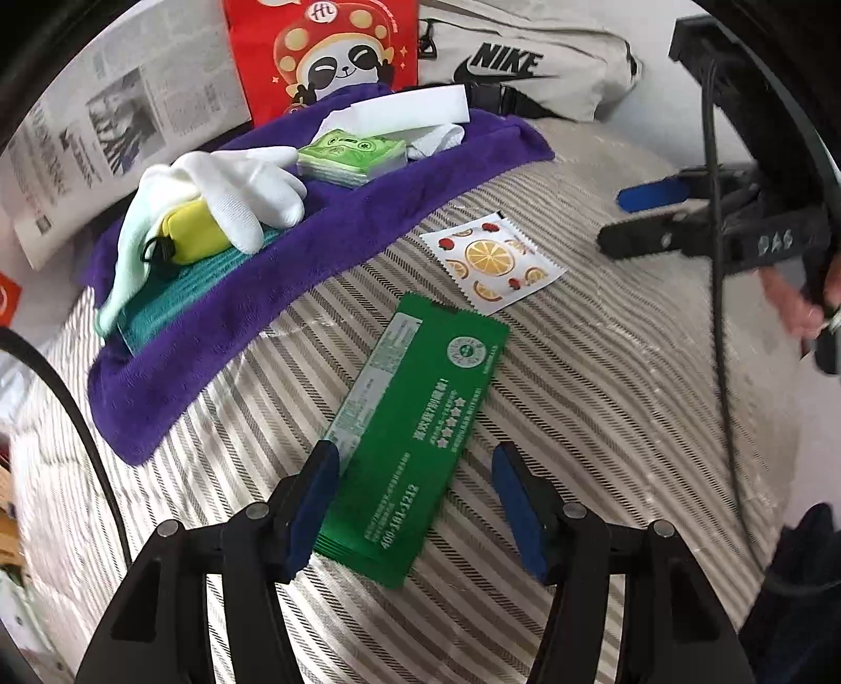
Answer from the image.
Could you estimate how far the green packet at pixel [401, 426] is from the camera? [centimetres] It's 12.9 centimetres away.
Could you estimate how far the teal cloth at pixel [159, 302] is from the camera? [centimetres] It's 12.4 centimetres away.
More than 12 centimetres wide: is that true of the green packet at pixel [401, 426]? no
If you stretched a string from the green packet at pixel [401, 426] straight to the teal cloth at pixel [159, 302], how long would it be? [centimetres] approx 13.8 centimetres
